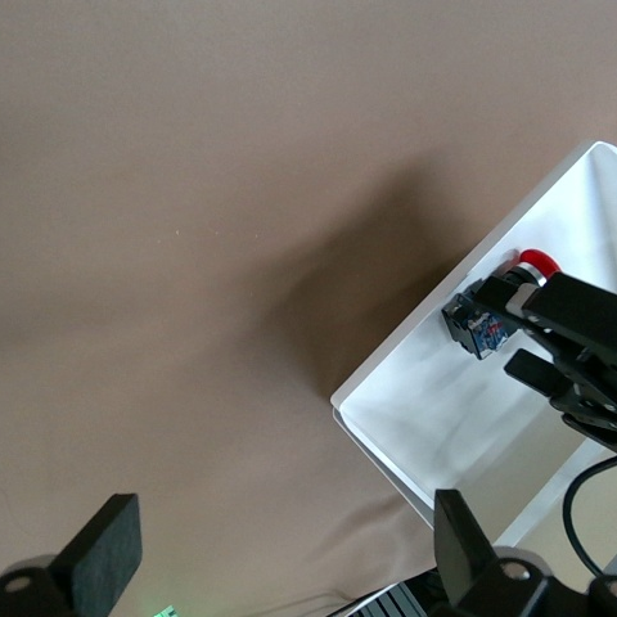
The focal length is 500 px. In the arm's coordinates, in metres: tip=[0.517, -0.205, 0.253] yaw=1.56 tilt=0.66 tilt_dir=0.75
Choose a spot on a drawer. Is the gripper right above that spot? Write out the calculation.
Drawer: at (420, 411)
Where the gripper would land: (135, 238)
Gap right in the picture ≈ 0.159 m
Gap up in the picture ≈ -0.124 m
Picture right, in the arm's axes = (cos(yaw), sin(yaw)) = (cos(1.56), sin(1.56)) = (0.011, 1.000)
Picture up, in the arm's axes = (-sin(yaw), cos(yaw)) = (-1.000, 0.011)
Move = gap right × picture right + gap up × picture up = 0.159 × (0.011, 1.000) + (-0.124) × (-1.000, 0.011) = (0.126, 0.158) m
Target = tip + move = (0.517, -0.205) + (0.126, 0.158) = (0.643, -0.047) m
Length of the move = √(0.126² + 0.158²) = 0.202 m
Lined up (within 0.02 m)? 0.202 ≥ 0.02, so no
